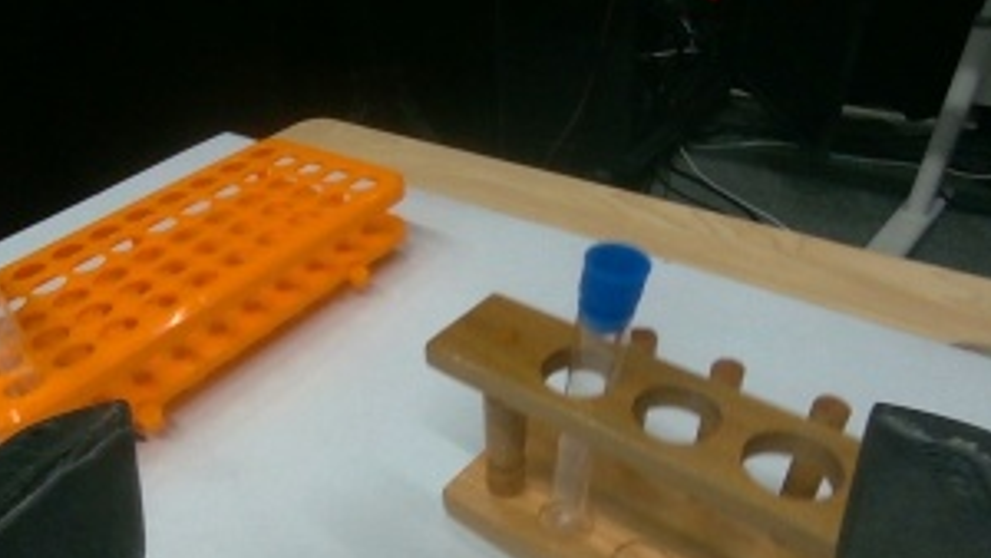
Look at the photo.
<question>Tell me the width of the ribbed blue plastic cap in the real world. In inches, please. Answer in JSON.</question>
<answer>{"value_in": 0.6}</answer>
<question>What's your best estimate of how long the ribbed blue plastic cap is (inches)? Answer in JSON.</question>
<answer>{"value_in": 0.9}</answer>
<question>How far is the ribbed blue plastic cap from where the picture was taken (inches)? Answer in JSON.</question>
<answer>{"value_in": 6.8}</answer>
